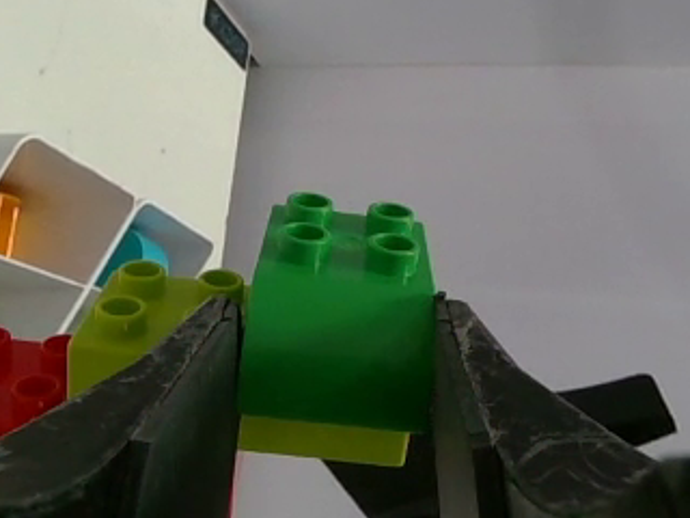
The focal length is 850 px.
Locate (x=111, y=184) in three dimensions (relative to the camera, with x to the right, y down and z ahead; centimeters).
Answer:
(-11.3, -3.6, 40.9)

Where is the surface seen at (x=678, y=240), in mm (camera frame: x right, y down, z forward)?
(324, -18, 812)

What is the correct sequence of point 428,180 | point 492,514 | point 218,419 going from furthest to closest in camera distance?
point 428,180 > point 218,419 > point 492,514

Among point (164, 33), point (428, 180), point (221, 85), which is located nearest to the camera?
point (164, 33)

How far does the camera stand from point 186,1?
75.0cm

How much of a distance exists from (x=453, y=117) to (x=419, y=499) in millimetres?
674

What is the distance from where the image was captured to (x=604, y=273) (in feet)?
2.700

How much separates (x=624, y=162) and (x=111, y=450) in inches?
32.48

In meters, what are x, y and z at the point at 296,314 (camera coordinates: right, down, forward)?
(-0.008, 0.009, 0.143)

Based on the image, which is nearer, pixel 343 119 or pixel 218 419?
pixel 218 419

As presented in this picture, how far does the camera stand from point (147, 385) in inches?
3.98

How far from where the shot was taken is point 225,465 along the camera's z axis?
0.415 feet

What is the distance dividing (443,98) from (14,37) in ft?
1.597

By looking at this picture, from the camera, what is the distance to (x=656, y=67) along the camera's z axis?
85.4 cm

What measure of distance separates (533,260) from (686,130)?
0.660ft

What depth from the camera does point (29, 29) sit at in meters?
0.546

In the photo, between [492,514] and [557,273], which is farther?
[557,273]

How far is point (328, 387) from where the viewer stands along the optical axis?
140 mm

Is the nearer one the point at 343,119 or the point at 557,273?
the point at 557,273

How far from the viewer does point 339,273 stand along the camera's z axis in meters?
0.151

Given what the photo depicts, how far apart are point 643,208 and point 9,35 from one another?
0.594 m

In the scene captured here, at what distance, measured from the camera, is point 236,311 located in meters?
0.137
